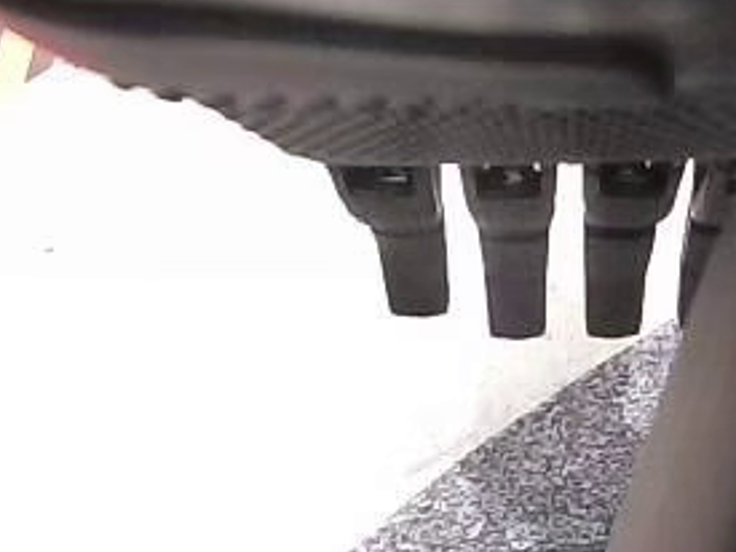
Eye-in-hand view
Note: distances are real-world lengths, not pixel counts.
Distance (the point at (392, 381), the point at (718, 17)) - 46.2 cm.
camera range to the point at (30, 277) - 58.3 cm.
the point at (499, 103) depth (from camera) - 6.7 cm.
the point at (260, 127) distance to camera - 8.8 cm.
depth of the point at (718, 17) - 5.1 cm.
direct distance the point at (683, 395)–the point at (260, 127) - 5.0 cm.
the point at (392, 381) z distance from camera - 50.6 cm.
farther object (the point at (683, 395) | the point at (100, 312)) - The point at (100, 312).
